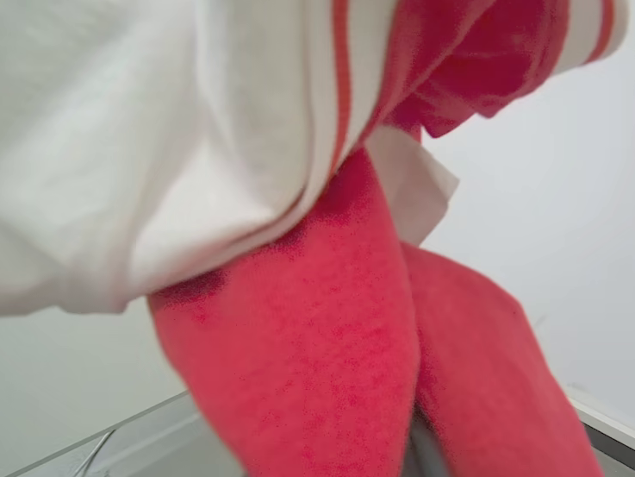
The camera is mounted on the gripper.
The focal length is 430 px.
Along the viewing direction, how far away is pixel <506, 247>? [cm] approx. 71.6 cm
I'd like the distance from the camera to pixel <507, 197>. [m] approx. 0.688 m
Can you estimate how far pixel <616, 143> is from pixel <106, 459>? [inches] approx. 35.5 in
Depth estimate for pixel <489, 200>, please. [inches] approx. 28.4 in
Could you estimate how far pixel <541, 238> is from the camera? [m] approx. 0.655 m
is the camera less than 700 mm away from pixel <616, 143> yep
